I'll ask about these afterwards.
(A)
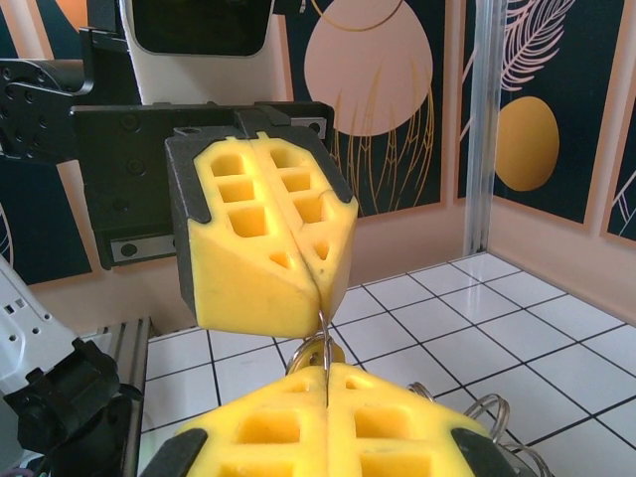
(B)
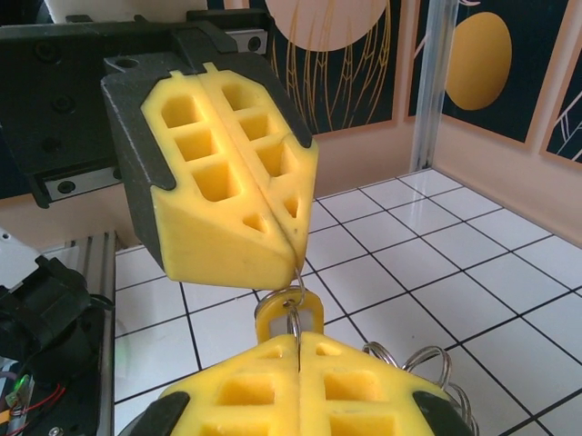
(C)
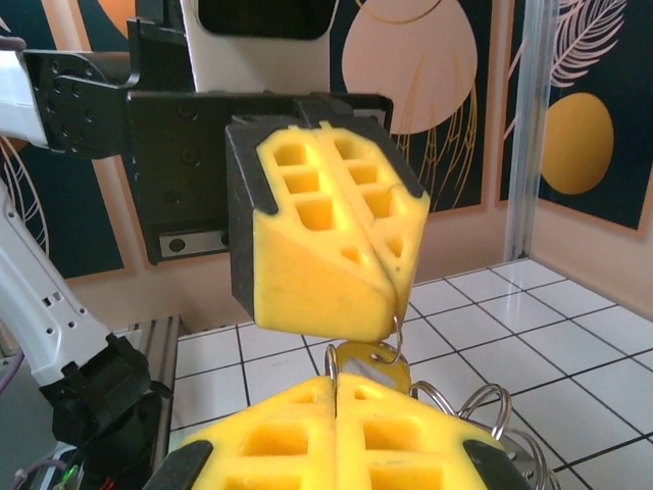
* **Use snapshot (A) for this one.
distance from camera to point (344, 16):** 68 centimeters
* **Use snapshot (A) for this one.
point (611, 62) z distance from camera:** 58 centimeters
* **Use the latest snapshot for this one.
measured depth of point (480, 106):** 77 centimeters
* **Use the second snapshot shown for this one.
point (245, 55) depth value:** 12 centimeters
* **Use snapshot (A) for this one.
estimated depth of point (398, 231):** 85 centimeters
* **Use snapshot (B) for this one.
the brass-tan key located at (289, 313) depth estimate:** 10 centimeters
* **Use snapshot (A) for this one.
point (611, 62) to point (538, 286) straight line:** 37 centimeters
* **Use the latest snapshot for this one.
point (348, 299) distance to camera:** 9 centimeters
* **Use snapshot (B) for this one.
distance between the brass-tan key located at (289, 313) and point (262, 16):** 12 centimeters
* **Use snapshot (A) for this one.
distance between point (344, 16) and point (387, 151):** 25 centimeters
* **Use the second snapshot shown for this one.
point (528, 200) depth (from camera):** 68 centimeters
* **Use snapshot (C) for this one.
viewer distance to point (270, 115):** 14 centimeters
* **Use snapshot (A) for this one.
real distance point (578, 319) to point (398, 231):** 37 centimeters
